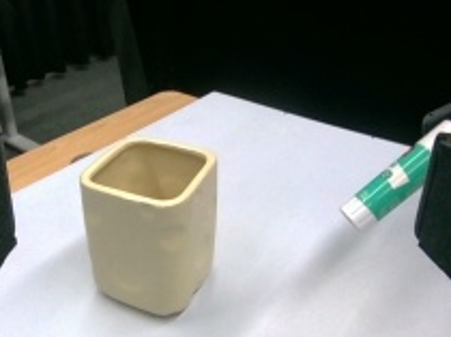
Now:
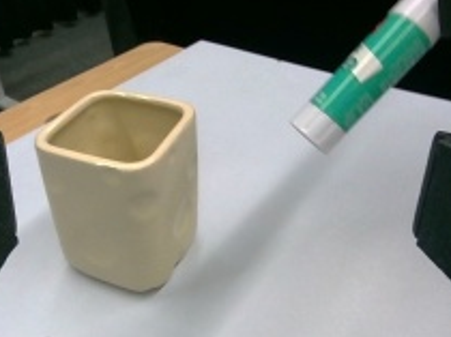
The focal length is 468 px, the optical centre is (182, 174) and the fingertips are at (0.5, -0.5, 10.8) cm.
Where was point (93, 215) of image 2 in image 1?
[127, 245]
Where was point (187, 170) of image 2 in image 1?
[208, 209]
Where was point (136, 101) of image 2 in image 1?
[164, 148]
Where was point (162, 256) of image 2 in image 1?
[184, 284]
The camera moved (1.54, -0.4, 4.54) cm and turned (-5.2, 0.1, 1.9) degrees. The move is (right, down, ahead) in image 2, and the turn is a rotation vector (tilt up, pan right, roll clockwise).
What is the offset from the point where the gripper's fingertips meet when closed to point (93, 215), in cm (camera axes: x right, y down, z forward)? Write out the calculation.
Same point in image 1: (127, 245)
Lens distortion: small
With the camera's turn undone = (127, 245) rotated by (5.2, -0.1, -1.9) degrees = (128, 204)
Parallax in x = 128 - 93 = 35 px
Pixels from centre = 128 - 182 = -54 px
Depth = (focal length · move right - pixels from centre · move ahead) / parallax = (468 · 1.54 - (-54) · 4.54) / 35 = (720.72 - (-245.16)) / 35 = 965.88 / 35 = 27.6 cm
Right of the camera = (x - centre x) · depth / focal length = (93 - 182) · 27.6 / 468 = -5.2 cm
Down from the camera = (y - centre y) · depth / focal length = (215 - 174) · 27.6 / 468 = 2.4 cm
From the fingertips = (right, down, depth) - fingertips = (-5.2, 2.4, 27.6) - (0.5, -0.5, 10.8) = (-5.7, 2.9, 16.8) cm
Between the fingers? no
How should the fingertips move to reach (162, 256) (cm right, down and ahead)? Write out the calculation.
Same point in image 1: (184, 284)
Lens distortion: small
With the camera's turn undone = (184, 284) rotated by (5.2, -0.1, -1.9) degrees = (186, 240)
Parallax in x = 186 - 162 = 24 px
Pixels from centre = 186 - 182 = 4 px
Depth = (focal length · move right - pixels from centre · move ahead) / parallax = (468 · 1.54 - 4 · 4.54) / 24 = (720.72 - 18.16) / 24 = 702.56 / 24 = 29.3 cm
Right of the camera = (x - centre x) · depth / focal length = (162 - 182) · 29.3 / 468 = -1.3 cm
Down from the camera = (y - centre y) · depth / focal length = (256 - 174) · 29.3 / 468 = 5.1 cm
From the fingertips = (right, down, depth) - fingertips = (-1.3, 5.1, 29.3) - (0.5, -0.5, 10.8) = (-1.8, 5.6, 18.5) cm
Between the fingers? no
